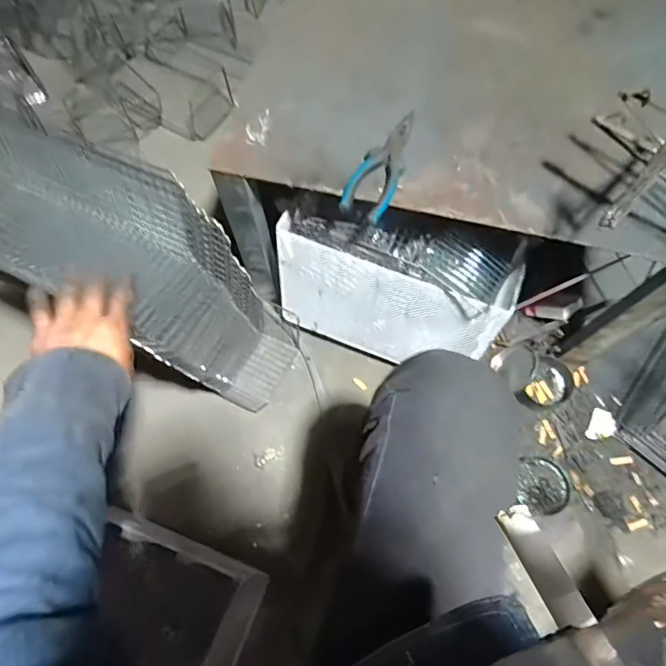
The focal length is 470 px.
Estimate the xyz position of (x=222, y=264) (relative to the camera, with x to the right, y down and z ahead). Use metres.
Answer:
(-0.154, -0.095, 0.649)

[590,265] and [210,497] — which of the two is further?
[590,265]

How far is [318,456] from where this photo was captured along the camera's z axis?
2.719 ft

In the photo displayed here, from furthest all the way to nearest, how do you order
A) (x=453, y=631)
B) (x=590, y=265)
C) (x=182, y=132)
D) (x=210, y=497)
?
(x=182, y=132) → (x=590, y=265) → (x=210, y=497) → (x=453, y=631)

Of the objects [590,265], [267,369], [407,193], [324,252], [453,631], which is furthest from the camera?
[590,265]

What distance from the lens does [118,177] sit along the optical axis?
1.836 feet

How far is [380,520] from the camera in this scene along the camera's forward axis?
1.303ft

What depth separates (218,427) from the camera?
83.8 centimetres

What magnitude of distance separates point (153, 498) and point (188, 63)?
0.94 m

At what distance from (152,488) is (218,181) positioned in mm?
520

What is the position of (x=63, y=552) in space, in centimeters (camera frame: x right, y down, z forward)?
(-16.6, 13.5, 28.7)

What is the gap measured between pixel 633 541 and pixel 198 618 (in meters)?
0.72

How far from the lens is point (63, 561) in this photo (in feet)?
0.93

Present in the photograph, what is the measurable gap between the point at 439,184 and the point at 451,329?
23.9 centimetres

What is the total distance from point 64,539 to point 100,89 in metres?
1.12

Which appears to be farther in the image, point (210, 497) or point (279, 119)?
point (210, 497)

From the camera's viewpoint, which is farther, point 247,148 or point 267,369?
point 267,369

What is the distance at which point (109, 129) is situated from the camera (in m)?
1.09

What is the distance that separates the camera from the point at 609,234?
0.56 m

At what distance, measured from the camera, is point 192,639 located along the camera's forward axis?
710mm

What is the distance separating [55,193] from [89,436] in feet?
1.40

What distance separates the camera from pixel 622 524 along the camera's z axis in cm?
78.4

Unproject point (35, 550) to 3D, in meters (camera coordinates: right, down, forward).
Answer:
(-0.179, 0.130, 0.279)
